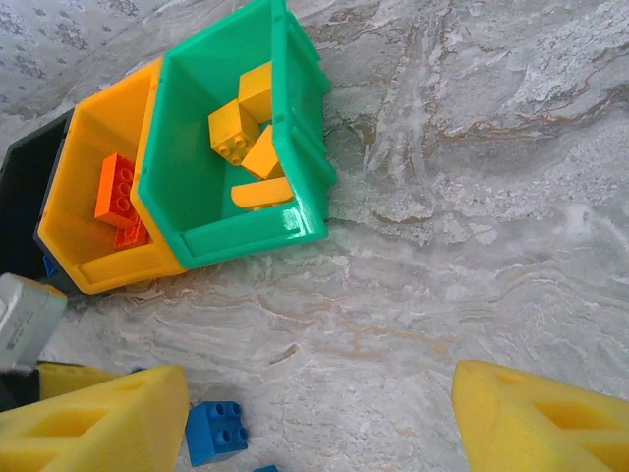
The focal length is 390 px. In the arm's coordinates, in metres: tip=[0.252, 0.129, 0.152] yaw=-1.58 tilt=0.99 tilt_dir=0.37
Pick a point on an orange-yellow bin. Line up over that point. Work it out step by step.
Orange-yellow bin: at (84, 270)
Where the gripper would land: (449, 400)
Gap right in the image: about -0.277 m
Gap up in the image: about 0.109 m
Image right, in the arm's axes = (cos(yaw), sin(yaw)) = (cos(-1.58), sin(-1.58)) = (-0.009, -1.000)
Image up, in the arm's axes = (-sin(yaw), cos(yaw)) = (1.000, -0.009)
Move = gap right * image right + gap up * image up = -0.277 * (-0.009, -1.000) + 0.109 * (1.000, -0.009) = (0.111, 0.276) m
Target = tip + move = (0.252, 0.129) + (0.111, 0.276) = (0.363, 0.405) m
Length of the move = sqrt(0.111^2 + 0.276^2) = 0.297 m
Lined up already (within 0.02 m)? 0.297 >= 0.02, so no
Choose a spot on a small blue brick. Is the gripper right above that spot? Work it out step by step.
Small blue brick: at (217, 431)
Where the gripper would land: (449, 400)
Gap right in the image: about -0.135 m
Gap up in the image: about -0.014 m
Image right, in the arm's axes = (cos(yaw), sin(yaw)) = (cos(-1.58), sin(-1.58)) = (-0.009, -1.000)
Image up, in the arm's axes = (-sin(yaw), cos(yaw)) = (1.000, -0.009)
Move = gap right * image right + gap up * image up = -0.135 * (-0.009, -1.000) + (-0.014) * (1.000, -0.009) = (-0.013, 0.135) m
Target = tip + move = (0.252, 0.129) + (-0.013, 0.135) = (0.239, 0.264) m
Length of the move = sqrt((-0.013)^2 + 0.135^2) = 0.136 m
Lined up (within 0.02 m)? 0.136 >= 0.02, so no
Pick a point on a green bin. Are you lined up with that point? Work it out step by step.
Green bin: at (178, 188)
Where the gripper would land: (449, 400)
Gap right in the image: about -0.161 m
Gap up in the image: about 0.150 m
Image right, in the arm's axes = (cos(yaw), sin(yaw)) = (cos(-1.58), sin(-1.58)) = (-0.009, -1.000)
Image up, in the arm's axes = (-sin(yaw), cos(yaw)) = (1.000, -0.009)
Move = gap right * image right + gap up * image up = -0.161 * (-0.009, -1.000) + 0.150 * (1.000, -0.009) = (0.151, 0.160) m
Target = tip + move = (0.252, 0.129) + (0.151, 0.160) = (0.403, 0.289) m
Length of the move = sqrt(0.151^2 + 0.160^2) = 0.220 m
Lined up (within 0.02 m)? 0.220 >= 0.02, so no
